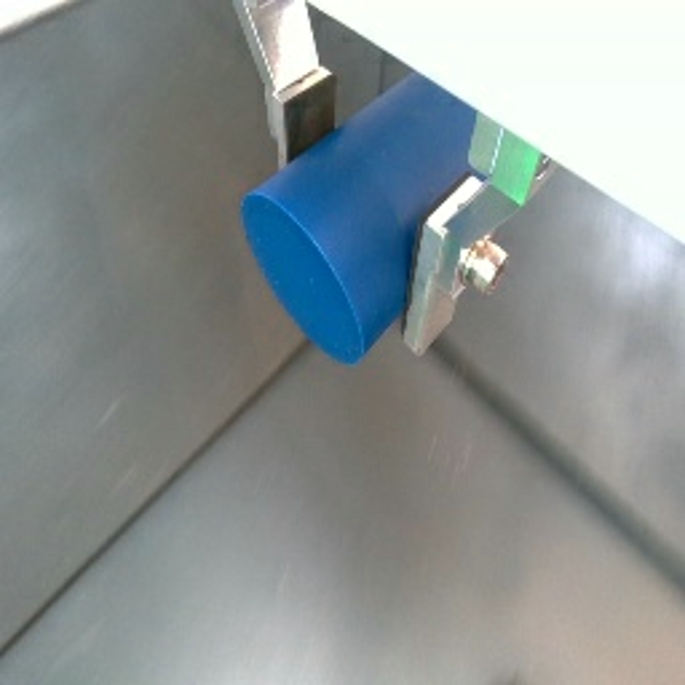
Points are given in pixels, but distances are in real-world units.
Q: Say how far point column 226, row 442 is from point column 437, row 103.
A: The vector from point column 226, row 442 to point column 437, row 103 has a length of 22.1 cm.
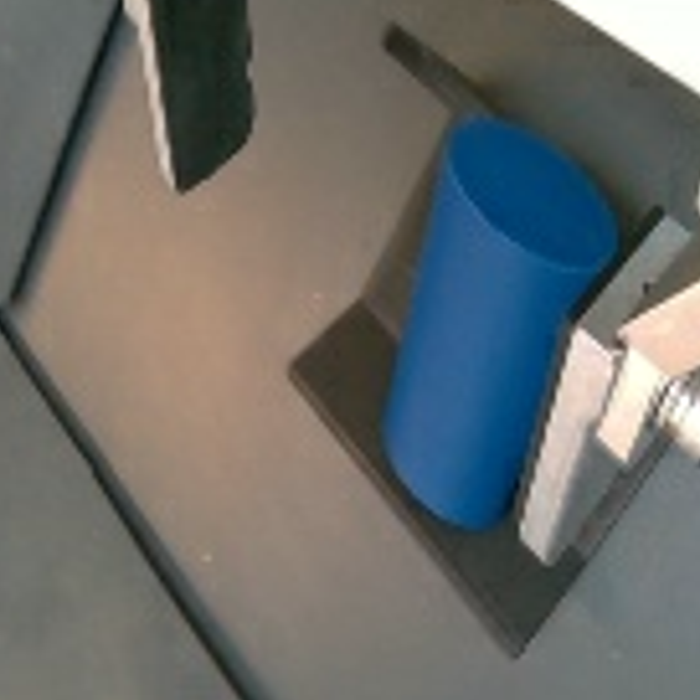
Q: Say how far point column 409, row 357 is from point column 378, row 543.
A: The vector from point column 409, row 357 to point column 378, row 543 has a length of 9.3 cm.
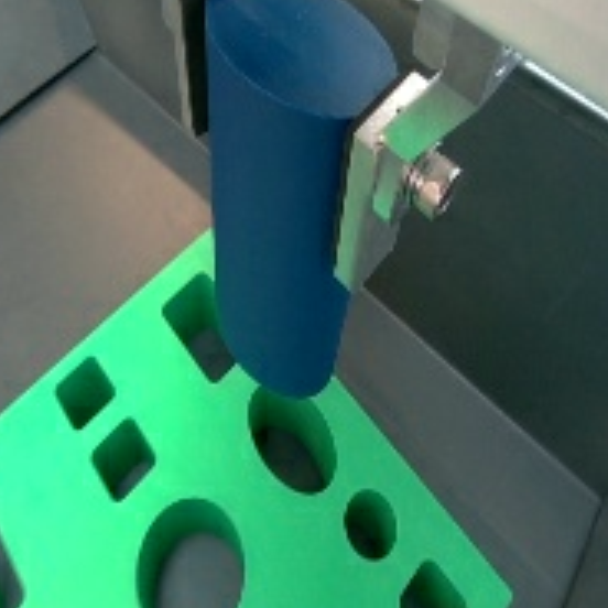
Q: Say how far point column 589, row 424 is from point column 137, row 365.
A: The vector from point column 589, row 424 to point column 137, row 365 has a length of 27.0 cm.
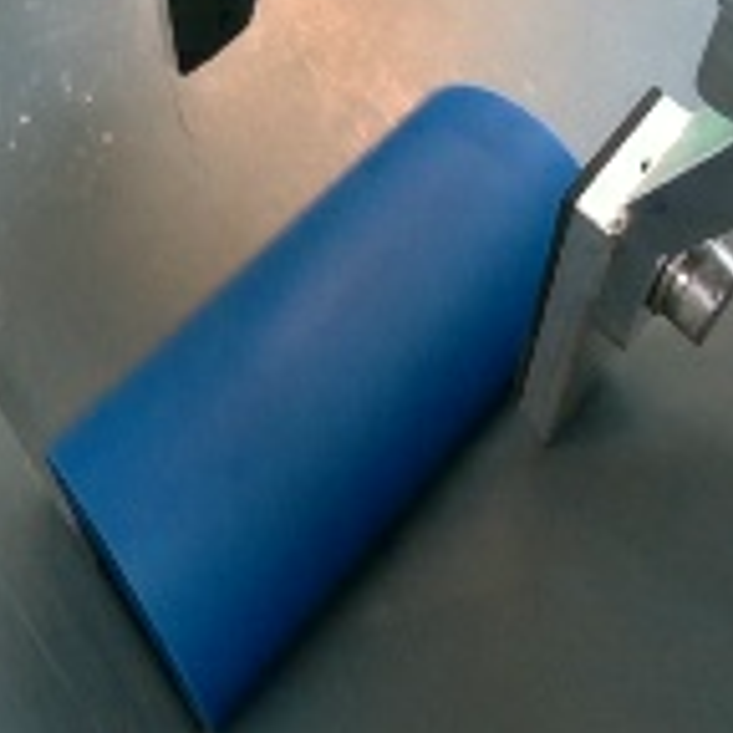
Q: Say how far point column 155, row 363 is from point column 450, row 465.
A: The vector from point column 155, row 363 to point column 450, row 465 has a length of 6.3 cm.
